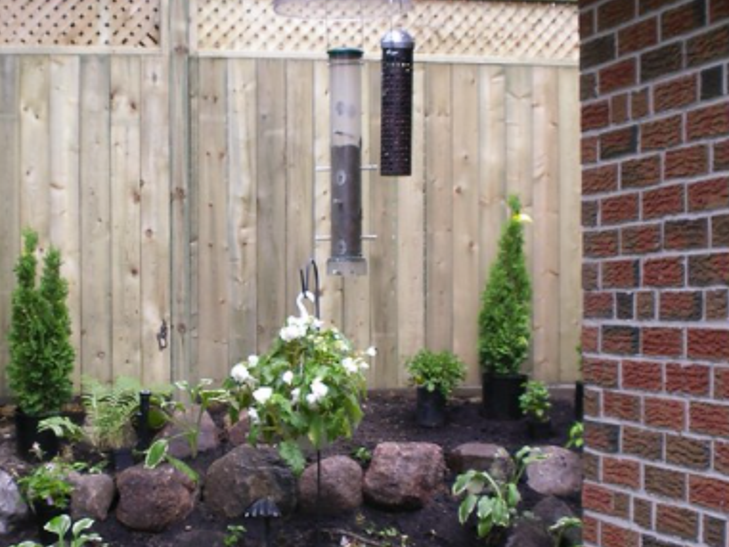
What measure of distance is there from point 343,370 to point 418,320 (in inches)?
75.5

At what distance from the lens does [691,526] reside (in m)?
3.45

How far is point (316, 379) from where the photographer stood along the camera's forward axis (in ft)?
22.0

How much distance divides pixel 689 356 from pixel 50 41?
5654 mm

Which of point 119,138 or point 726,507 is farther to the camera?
point 119,138

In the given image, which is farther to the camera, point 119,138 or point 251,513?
point 119,138

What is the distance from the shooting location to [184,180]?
840 cm

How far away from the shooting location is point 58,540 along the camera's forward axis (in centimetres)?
649

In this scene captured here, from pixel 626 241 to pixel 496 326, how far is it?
15.3 feet

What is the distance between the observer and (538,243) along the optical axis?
29.5 feet

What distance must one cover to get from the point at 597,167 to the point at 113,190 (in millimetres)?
4864

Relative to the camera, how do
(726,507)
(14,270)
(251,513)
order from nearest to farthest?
(726,507)
(251,513)
(14,270)

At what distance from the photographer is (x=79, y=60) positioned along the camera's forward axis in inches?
326

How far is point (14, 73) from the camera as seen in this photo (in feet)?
26.9

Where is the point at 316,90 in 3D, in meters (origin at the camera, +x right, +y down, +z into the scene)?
(-0.28, -1.05, 8.60)

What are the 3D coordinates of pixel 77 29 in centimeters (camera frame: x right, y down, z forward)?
(-162, -138, 835)

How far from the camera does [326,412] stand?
6.76 metres

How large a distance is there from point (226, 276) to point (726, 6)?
17.4 ft

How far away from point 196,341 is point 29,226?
1.14 m

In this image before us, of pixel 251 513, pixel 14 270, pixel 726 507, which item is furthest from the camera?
pixel 14 270

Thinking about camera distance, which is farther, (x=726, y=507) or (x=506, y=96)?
(x=506, y=96)

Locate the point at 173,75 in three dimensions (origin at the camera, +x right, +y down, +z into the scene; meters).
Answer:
(-1.08, -1.12, 8.40)

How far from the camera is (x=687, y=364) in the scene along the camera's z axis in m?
3.48
